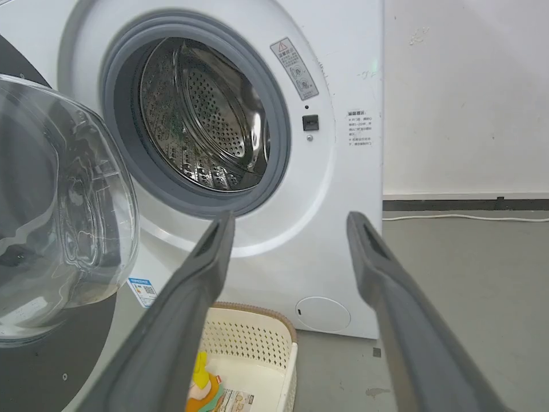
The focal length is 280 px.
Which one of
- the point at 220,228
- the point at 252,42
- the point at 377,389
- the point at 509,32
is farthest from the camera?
the point at 509,32

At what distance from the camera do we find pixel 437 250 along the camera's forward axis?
79.9cm

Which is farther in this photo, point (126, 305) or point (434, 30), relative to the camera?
point (126, 305)

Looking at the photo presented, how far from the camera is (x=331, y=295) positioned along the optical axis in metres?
0.542

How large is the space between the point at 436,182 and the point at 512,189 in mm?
226

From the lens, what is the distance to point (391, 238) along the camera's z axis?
87.8 centimetres

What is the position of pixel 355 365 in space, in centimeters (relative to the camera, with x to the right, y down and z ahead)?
(16.7, 33.0, 57.1)

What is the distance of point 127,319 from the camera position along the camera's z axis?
2.512ft

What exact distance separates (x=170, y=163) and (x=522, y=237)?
0.975 metres

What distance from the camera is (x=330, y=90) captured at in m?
0.349

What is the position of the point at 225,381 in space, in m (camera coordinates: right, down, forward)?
(-0.102, 0.364, 0.582)

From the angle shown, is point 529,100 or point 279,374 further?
point 529,100

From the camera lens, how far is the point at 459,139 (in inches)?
32.04

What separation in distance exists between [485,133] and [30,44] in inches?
42.10

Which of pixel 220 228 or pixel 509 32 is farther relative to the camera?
pixel 509 32

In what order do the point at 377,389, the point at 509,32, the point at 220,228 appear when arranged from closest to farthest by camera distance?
1. the point at 220,228
2. the point at 377,389
3. the point at 509,32

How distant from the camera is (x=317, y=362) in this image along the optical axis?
1.941 ft

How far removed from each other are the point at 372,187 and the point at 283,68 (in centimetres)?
20.4

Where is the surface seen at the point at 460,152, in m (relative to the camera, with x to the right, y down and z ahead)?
(0.568, -0.164, 0.829)

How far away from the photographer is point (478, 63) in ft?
2.317

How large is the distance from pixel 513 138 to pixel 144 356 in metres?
1.036

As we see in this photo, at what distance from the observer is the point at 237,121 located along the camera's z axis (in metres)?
0.826

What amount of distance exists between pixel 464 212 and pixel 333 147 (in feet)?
2.467
